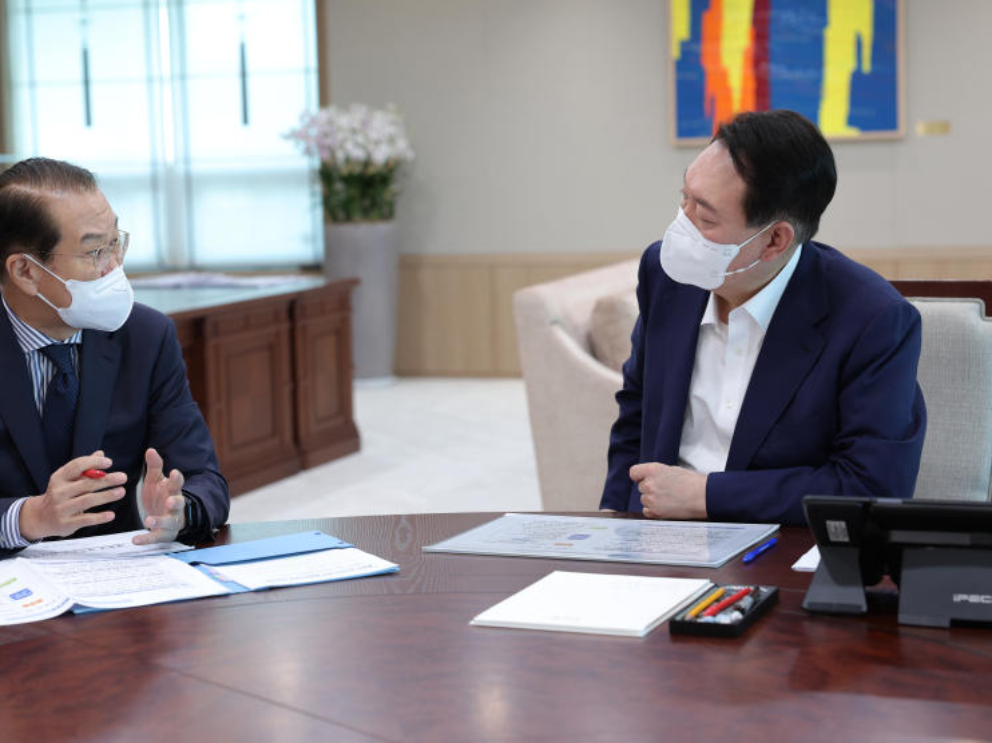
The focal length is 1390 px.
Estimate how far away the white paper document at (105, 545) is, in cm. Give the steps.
Edge pixels: (19, 555), (180, 542)
Real span ~ 22.2 cm
Span in pixels = sqrt((180 - 19)**2 + (555 - 542)**2) = 162 px
Depth = focal length * real span / span in pixels = 1390 * 22.2 / 162 = 190.5 cm
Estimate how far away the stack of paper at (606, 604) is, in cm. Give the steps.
Edge pixels: (470, 623), (713, 584)
Real span ~ 27.2 cm
Span in pixels = sqrt((713 - 470)**2 + (623 - 584)**2) = 246 px
Depth = focal length * real span / span in pixels = 1390 * 27.2 / 246 = 153.7 cm
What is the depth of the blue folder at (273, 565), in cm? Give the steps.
Edge pixels: (175, 554), (397, 570)
Real span ~ 29.8 cm
Span in pixels = sqrt((397 - 175)**2 + (570 - 554)**2) = 223 px
Depth = focal length * real span / span in pixels = 1390 * 29.8 / 223 = 185.7 cm
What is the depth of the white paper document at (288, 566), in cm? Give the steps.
Edge pixels: (219, 579), (384, 558)
Real span ~ 21.0 cm
Span in pixels = sqrt((384 - 219)**2 + (579 - 558)**2) = 166 px
Depth = focal length * real span / span in pixels = 1390 * 21.0 / 166 = 175.8 cm
